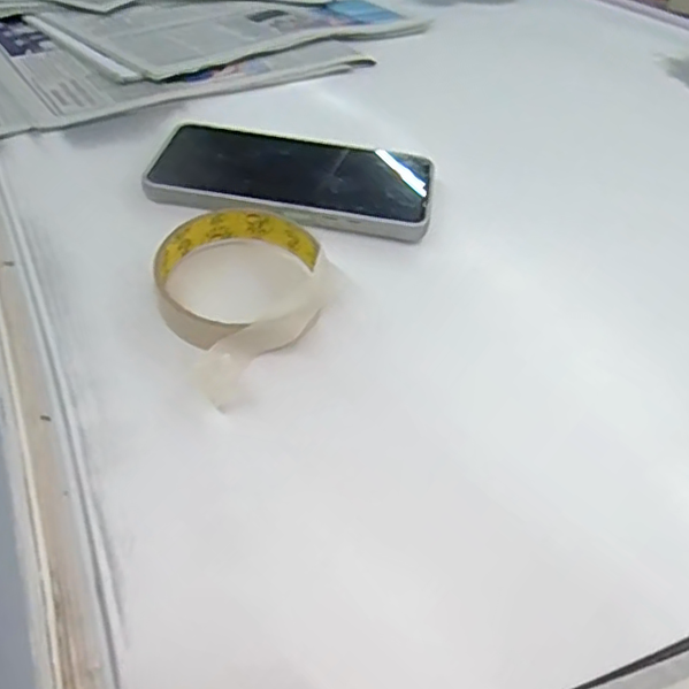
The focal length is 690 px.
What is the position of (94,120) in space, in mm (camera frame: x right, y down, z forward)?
(-167, -150, 458)

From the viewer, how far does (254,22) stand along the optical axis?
584mm

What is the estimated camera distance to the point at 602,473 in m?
0.459

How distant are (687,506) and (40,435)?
0.397 m

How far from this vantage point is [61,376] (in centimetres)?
31.1

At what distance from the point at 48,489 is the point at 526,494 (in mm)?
290

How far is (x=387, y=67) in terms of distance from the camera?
0.564 meters

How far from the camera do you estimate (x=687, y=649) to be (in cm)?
27.5

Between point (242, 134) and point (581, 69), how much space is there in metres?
0.390

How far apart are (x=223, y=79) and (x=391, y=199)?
0.640 feet

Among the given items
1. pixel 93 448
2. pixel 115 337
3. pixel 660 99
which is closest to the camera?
pixel 93 448

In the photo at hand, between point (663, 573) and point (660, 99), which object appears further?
point (660, 99)

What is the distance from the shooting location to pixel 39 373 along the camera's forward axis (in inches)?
12.38

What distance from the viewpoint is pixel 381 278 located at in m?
0.407

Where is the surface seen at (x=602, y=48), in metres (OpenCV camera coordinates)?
(0.262, -0.300, 0.699)

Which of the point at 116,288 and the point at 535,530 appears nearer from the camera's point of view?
the point at 116,288

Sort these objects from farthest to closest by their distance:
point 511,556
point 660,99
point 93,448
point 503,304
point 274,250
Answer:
1. point 660,99
2. point 503,304
3. point 511,556
4. point 274,250
5. point 93,448

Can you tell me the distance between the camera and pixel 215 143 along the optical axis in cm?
42.6

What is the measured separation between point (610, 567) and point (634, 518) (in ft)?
0.135

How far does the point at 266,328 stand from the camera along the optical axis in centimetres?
31.1

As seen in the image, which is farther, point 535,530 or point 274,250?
point 535,530

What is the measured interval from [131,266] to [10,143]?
0.159m

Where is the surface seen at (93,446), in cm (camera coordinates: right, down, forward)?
(-10.2, 4.2, 28.3)
